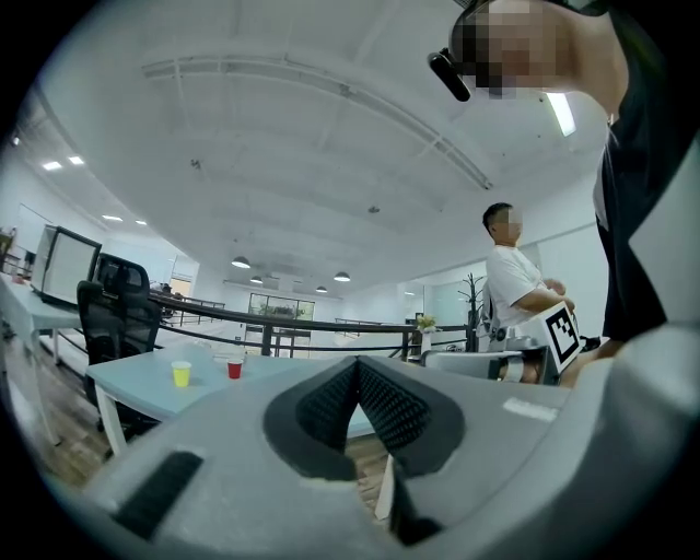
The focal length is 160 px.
distance camera point (254, 334)
Roughly is fine. Answer: Roughly 6.7 m.
Length of the straight line joining point (322, 175) and point (421, 240)? Roughly is fine. Answer: Roughly 2.9 m.
Find the depth of point (279, 184). Roughly is fine. Answer: Roughly 3.1 m.
Point (421, 272) is how far from the camera? Roughly is fine. Answer: Roughly 4.1 m.
What's the z-distance of point (421, 240) from the camera? Roughly is fine. Answer: Roughly 4.1 m.
Please compute the straight-line distance between point (254, 334) and point (290, 187). Roughly is fine. Answer: Roughly 6.6 m.
What's the depth of point (216, 163) in this frame? Roughly is fine. Answer: Roughly 2.3 m.
